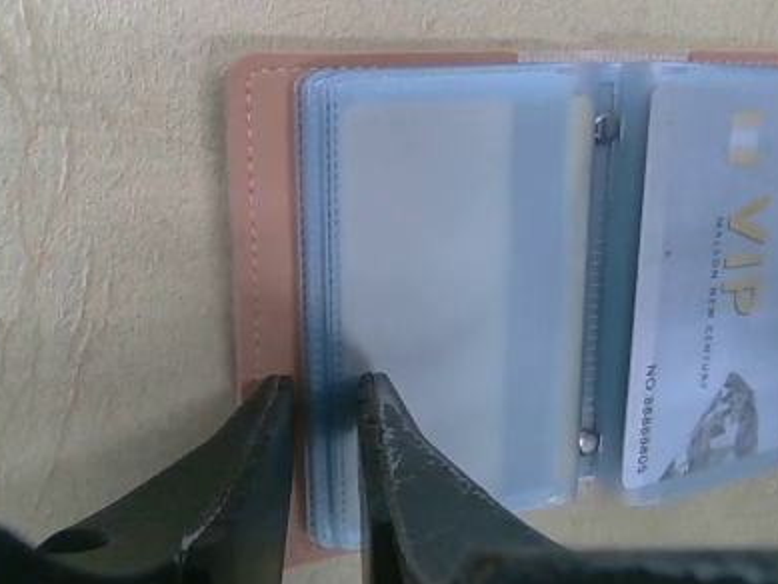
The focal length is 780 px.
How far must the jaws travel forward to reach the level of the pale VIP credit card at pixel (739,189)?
Close to 0.042 m.
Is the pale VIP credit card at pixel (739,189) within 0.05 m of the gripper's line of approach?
No
